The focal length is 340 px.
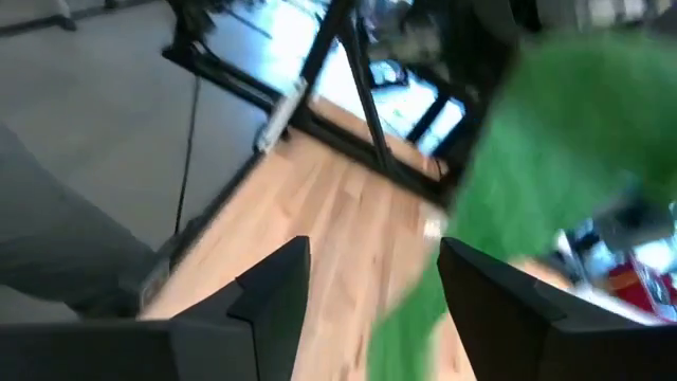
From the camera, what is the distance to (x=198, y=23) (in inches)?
24.34

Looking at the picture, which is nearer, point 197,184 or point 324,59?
point 324,59

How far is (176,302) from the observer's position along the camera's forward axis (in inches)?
14.85

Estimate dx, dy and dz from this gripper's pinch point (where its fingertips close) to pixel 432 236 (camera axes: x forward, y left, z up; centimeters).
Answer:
(54.6, -15.6, -6.7)

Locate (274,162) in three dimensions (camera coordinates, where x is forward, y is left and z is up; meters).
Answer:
(0.603, 0.125, 0.052)

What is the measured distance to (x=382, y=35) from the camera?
211mm

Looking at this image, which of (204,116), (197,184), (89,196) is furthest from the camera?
(204,116)

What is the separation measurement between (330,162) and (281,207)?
174mm

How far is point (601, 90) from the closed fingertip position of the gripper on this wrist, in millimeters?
118

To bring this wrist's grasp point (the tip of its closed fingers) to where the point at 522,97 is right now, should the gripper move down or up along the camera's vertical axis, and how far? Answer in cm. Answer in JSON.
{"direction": "up", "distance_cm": 6.3}

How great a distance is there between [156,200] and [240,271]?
110.1 cm

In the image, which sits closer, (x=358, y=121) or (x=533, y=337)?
(x=533, y=337)

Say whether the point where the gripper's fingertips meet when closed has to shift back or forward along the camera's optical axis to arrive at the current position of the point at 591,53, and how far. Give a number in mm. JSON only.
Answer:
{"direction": "forward", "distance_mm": 31}

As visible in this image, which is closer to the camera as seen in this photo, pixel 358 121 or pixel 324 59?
pixel 324 59

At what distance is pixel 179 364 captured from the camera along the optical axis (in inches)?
1.45

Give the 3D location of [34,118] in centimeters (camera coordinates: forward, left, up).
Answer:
(133.3, 123.1, 29.3)

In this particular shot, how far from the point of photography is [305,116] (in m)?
0.68

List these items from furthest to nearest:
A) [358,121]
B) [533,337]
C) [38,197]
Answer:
[358,121]
[38,197]
[533,337]

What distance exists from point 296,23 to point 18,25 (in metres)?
1.95

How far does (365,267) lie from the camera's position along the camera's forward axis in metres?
0.53

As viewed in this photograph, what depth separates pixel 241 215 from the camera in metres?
0.50

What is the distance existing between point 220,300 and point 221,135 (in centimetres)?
181.0

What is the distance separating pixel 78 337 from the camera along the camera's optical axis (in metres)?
0.03

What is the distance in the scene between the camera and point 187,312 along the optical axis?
6.1 centimetres

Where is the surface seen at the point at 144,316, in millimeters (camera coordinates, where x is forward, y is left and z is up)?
(354, 211, -131)

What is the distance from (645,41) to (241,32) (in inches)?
108.94

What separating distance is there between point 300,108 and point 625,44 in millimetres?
574
